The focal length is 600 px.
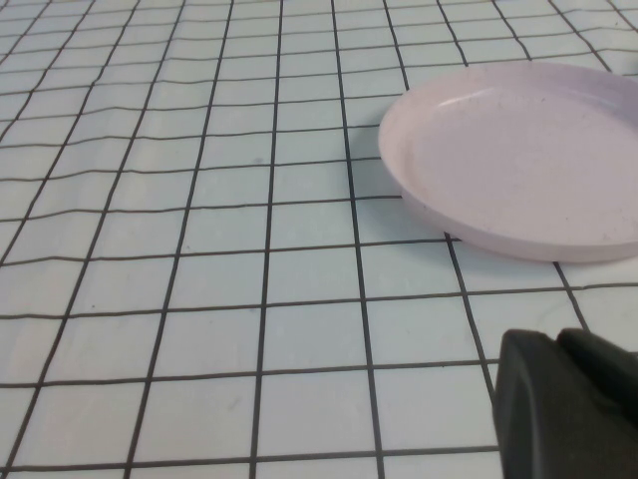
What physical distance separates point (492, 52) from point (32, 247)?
35.1cm

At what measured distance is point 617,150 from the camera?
34.8 cm

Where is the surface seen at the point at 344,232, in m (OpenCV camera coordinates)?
(0.016, -0.008, 0.320)

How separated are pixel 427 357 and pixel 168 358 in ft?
0.369

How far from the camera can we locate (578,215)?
0.310m

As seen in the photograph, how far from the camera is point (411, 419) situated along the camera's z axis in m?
0.235

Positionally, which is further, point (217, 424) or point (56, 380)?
point (56, 380)

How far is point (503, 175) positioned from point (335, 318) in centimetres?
13.8

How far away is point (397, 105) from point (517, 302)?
0.155 metres

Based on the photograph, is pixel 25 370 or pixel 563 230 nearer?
pixel 25 370

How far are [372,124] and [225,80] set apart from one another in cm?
13.2

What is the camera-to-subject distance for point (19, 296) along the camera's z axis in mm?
303

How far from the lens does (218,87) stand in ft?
1.490

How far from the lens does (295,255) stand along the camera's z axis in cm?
30.9

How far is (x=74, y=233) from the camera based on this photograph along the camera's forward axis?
13.26 inches

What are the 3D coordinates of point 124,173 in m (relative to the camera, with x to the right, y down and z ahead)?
(-0.119, -0.047, 0.377)

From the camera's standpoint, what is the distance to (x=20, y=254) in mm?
327

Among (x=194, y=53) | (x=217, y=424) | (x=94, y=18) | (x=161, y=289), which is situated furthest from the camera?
(x=94, y=18)

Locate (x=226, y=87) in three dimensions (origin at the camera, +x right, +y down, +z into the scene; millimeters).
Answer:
(-66, -120, 453)

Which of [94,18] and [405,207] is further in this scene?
[94,18]

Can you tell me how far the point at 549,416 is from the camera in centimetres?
8.5

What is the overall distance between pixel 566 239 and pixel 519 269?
0.101 feet

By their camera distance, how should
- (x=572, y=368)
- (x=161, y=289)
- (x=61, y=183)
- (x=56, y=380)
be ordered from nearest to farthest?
(x=572, y=368), (x=56, y=380), (x=161, y=289), (x=61, y=183)
